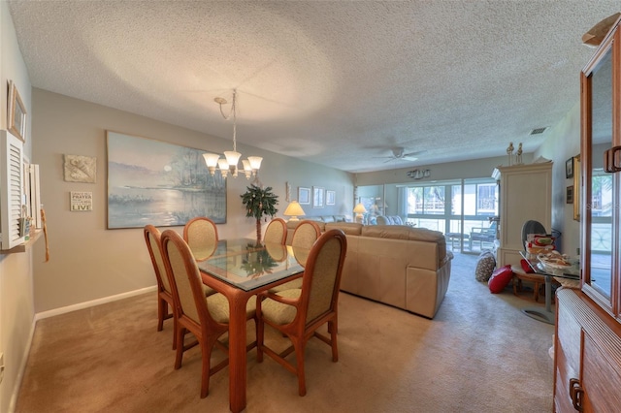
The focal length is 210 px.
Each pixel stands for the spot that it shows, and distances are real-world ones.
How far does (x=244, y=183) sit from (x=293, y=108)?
200cm

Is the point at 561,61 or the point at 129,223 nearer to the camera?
the point at 561,61

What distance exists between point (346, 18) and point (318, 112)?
1.43 m

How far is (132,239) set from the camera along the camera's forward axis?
2820 millimetres

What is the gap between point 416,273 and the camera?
7.67 ft

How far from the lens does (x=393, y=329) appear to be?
82.4 inches

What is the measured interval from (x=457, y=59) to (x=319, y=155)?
3485 millimetres

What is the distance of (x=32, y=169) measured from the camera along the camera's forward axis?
1.44m

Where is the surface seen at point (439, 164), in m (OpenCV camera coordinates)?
(3.57, -1.17, 5.84)

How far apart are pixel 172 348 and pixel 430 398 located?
198 centimetres

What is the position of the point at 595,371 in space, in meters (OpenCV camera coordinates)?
(0.91, 0.53, 0.67)

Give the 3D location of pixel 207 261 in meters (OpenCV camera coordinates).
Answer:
(-0.94, 0.50, 1.92)

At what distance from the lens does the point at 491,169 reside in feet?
16.9

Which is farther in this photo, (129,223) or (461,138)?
(461,138)

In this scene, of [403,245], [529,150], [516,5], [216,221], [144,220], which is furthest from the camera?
[529,150]

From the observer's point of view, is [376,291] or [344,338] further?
[376,291]

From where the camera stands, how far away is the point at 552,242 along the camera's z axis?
7.85 feet

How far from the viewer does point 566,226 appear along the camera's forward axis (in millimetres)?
2799

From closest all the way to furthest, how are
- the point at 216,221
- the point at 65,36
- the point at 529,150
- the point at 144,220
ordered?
the point at 65,36 → the point at 144,220 → the point at 216,221 → the point at 529,150

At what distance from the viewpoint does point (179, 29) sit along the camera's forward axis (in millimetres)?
1464

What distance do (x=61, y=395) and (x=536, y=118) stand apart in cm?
553

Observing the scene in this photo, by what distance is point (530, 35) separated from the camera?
58.6 inches

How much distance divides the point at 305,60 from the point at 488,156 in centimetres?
547
